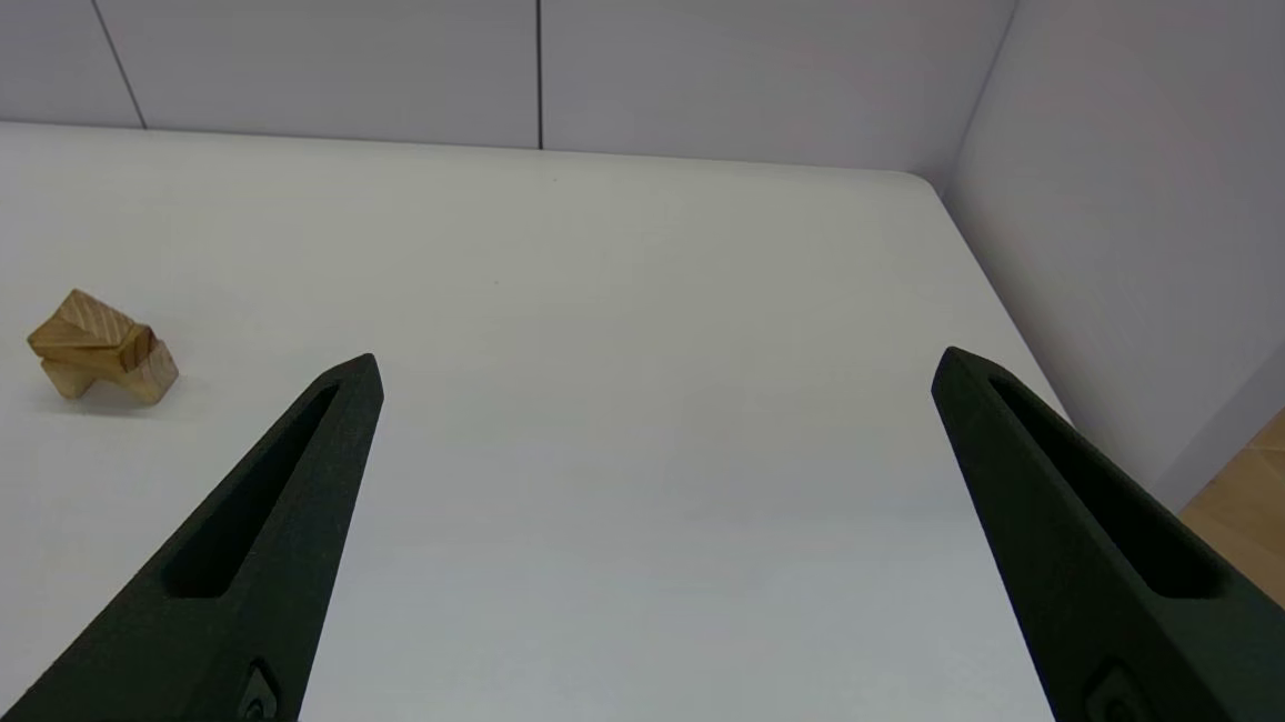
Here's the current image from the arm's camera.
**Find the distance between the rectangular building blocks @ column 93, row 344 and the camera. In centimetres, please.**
40.6 centimetres

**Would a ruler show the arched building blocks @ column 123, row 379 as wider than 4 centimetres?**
Yes

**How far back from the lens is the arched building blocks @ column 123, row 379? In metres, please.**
0.415 metres

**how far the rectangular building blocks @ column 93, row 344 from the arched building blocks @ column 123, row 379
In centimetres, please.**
2.4 centimetres

